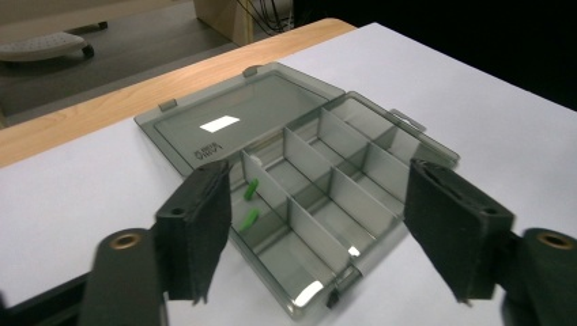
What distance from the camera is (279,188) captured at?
0.755 feet

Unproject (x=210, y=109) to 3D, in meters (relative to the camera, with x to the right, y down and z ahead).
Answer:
(-0.090, -0.062, 0.338)

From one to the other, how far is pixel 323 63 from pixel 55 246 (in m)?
0.379

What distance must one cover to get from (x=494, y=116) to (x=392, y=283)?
0.276 m

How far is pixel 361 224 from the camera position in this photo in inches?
10.08

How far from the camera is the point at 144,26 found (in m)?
1.825

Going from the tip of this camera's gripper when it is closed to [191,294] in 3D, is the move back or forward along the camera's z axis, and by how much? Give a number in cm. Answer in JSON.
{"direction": "back", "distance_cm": 4.4}

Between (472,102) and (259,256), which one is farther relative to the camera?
(472,102)

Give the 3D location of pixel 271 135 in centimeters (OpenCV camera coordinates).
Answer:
(-1.6, -2.6, 27.4)

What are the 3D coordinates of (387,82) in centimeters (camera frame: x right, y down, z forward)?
(13.7, -11.3, 41.1)

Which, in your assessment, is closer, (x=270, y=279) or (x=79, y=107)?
(x=270, y=279)

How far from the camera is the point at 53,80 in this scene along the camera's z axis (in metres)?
1.406

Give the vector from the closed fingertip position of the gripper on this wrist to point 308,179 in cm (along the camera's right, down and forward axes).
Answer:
(0.9, 0.9, 17.4)

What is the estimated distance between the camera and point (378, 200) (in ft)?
0.910

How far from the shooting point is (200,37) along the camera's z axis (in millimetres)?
1755

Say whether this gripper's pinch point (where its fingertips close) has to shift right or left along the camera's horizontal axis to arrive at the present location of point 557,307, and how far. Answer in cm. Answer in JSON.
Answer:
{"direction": "right", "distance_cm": 3.2}

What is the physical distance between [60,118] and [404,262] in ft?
1.382

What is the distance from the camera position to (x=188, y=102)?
1.124ft

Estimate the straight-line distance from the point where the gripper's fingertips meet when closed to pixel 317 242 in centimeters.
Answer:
12.3

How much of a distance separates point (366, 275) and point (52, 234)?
0.840ft

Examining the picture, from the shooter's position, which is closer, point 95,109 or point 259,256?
point 259,256

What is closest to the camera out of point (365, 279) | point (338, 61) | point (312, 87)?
point (365, 279)

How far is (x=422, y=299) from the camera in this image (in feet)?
0.713

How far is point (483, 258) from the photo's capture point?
0.221 feet

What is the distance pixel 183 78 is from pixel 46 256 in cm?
29.3

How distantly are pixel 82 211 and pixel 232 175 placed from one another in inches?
5.22

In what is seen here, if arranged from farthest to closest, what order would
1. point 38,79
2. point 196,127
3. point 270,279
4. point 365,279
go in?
point 38,79 → point 196,127 → point 365,279 → point 270,279
